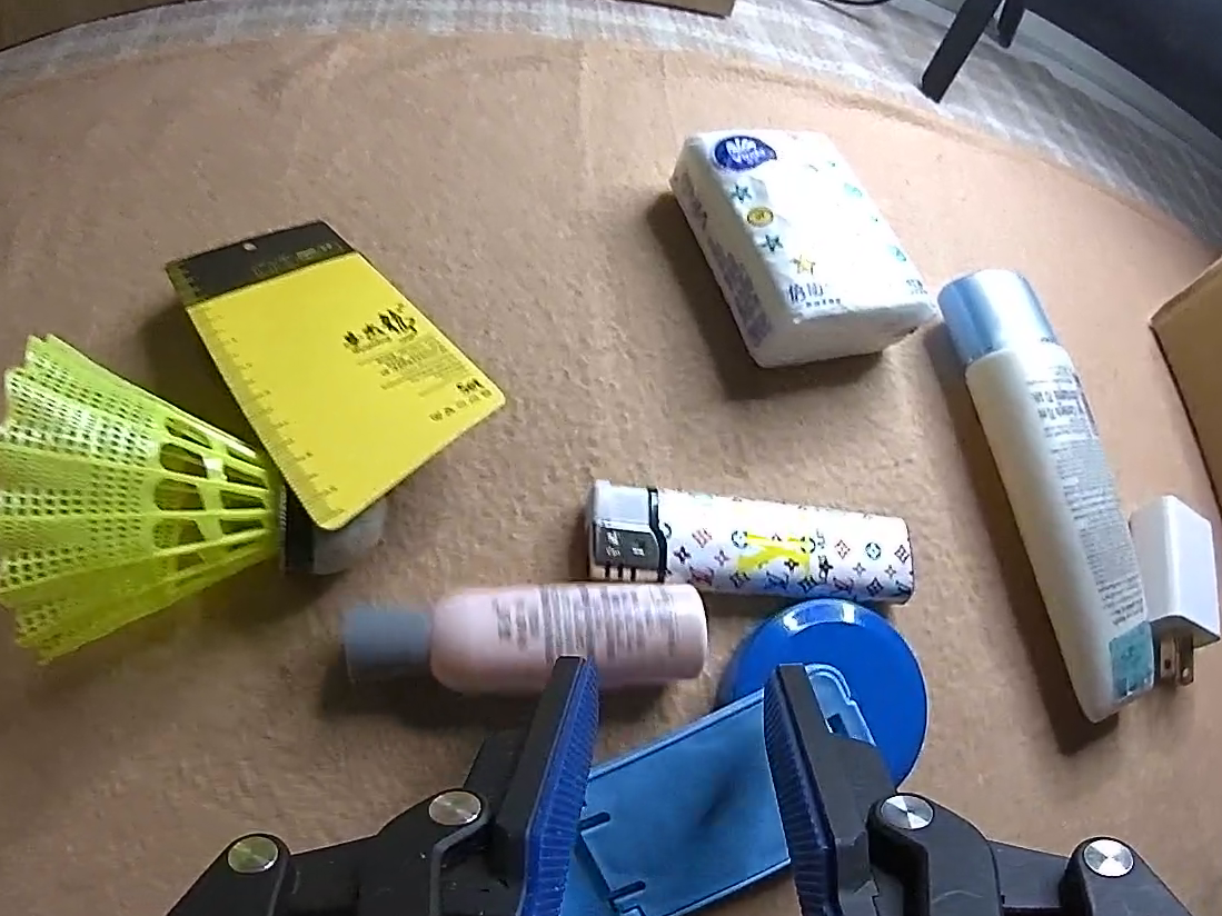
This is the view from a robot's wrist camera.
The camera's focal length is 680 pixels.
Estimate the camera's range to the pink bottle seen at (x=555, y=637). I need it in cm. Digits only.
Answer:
12.3
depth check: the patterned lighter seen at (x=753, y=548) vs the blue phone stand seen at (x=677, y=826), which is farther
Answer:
patterned lighter
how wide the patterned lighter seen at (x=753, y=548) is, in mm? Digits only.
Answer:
22
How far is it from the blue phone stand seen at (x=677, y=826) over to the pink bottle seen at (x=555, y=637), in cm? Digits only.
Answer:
4.4
